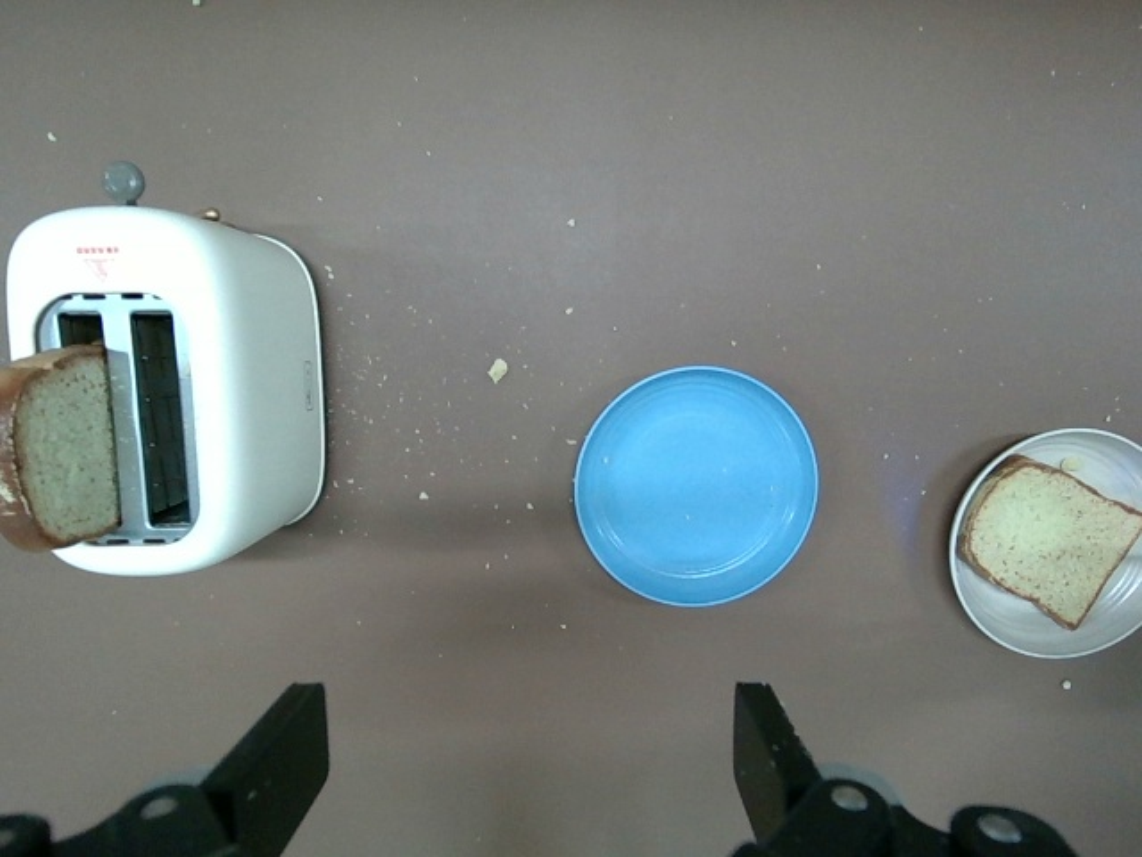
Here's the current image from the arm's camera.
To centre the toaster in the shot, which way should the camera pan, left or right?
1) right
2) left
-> 2
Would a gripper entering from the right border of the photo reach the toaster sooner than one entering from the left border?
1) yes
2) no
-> 2
